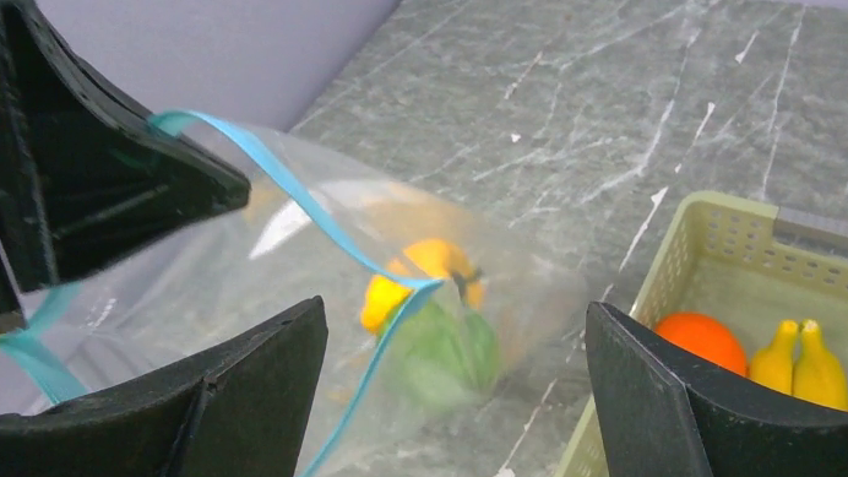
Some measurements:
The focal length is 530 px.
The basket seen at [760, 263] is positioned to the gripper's right.
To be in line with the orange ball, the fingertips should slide 0.157 m to the right.
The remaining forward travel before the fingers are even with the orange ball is 0.115 m.
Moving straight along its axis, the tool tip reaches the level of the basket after 0.184 m.
